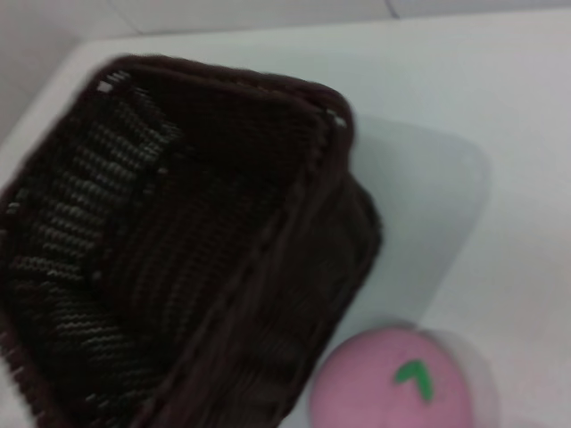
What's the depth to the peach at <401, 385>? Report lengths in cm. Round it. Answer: 25 cm.
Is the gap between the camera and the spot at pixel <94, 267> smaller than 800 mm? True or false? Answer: True.
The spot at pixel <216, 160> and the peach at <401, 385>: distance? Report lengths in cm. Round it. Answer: 24 cm.
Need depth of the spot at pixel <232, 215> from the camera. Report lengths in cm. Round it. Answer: 39 cm.
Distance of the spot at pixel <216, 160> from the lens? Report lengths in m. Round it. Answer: 0.43 m.
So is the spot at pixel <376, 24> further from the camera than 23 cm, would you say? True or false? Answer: True.
